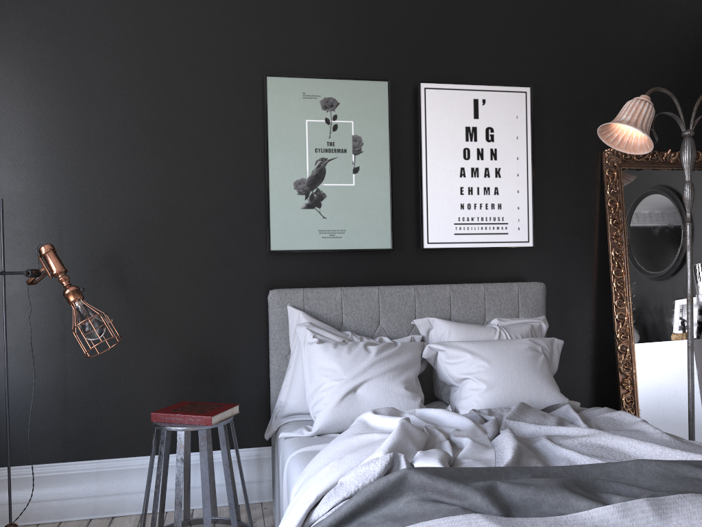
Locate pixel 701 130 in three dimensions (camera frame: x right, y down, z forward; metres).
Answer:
(2.50, -1.04, 4.33)

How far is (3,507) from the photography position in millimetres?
3420

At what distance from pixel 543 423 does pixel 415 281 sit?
4.65ft

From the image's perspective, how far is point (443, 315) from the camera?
378 centimetres

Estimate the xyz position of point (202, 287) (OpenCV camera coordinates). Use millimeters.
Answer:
(-893, 69, 3658)

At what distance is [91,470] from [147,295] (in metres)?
1.06

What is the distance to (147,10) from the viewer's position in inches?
141

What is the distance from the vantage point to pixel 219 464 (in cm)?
367

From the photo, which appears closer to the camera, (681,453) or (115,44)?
(681,453)

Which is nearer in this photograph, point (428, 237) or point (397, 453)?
point (397, 453)

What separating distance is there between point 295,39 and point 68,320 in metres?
2.16

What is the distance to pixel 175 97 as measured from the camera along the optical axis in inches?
142

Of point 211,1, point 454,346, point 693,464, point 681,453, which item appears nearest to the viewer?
point 693,464

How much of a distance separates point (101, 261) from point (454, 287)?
2.13 m

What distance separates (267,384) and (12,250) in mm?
1652

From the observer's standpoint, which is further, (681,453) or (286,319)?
(286,319)

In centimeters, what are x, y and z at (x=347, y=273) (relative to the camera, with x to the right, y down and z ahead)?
(-2, -1, 383)

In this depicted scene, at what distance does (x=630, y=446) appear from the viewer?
2.33m

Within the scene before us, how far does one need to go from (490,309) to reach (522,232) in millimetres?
584

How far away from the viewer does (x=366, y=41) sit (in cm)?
384

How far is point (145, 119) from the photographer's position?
3.59 meters

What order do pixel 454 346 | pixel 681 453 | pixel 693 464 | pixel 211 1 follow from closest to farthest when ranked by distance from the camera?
pixel 693 464, pixel 681 453, pixel 454 346, pixel 211 1

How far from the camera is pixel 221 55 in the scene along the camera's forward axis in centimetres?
367
